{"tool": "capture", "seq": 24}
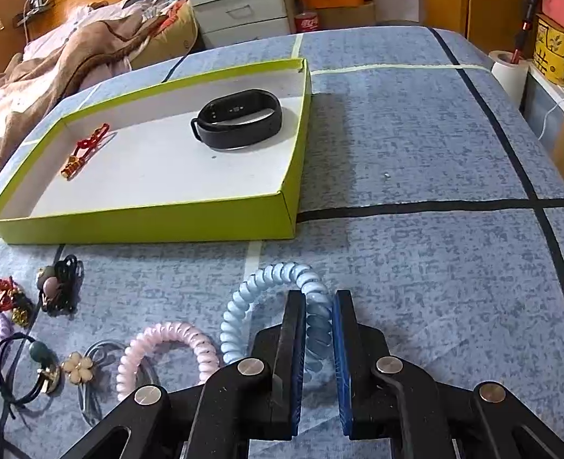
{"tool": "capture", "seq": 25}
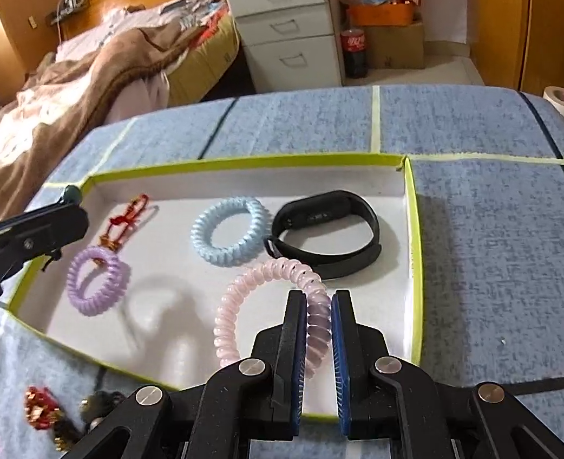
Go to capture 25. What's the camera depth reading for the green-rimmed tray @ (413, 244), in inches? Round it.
6in

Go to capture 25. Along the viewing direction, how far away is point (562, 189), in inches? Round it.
7in

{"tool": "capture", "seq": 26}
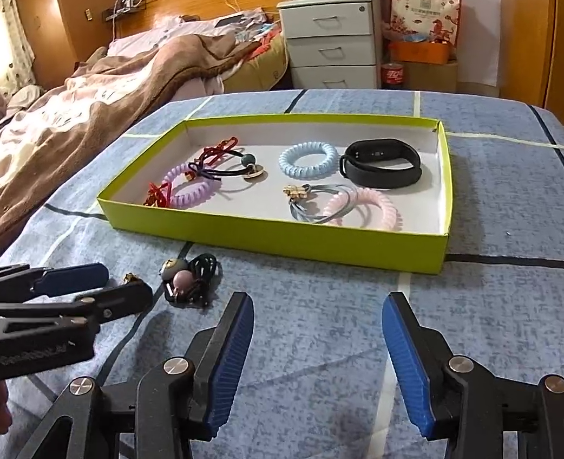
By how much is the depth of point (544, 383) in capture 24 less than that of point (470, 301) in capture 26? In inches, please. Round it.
3in

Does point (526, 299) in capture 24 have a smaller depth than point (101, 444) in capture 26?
no

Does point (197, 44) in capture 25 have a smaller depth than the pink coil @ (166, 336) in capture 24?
no

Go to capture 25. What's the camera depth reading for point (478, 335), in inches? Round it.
5in

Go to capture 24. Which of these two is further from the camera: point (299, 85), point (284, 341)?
point (299, 85)

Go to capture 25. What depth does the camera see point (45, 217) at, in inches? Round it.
5in

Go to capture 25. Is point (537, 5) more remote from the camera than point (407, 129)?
yes

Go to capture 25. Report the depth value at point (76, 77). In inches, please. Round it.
44in

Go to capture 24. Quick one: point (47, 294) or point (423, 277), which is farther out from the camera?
point (47, 294)

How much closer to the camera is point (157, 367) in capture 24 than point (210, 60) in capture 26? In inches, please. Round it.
38in

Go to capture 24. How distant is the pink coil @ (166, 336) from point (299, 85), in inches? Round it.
8in

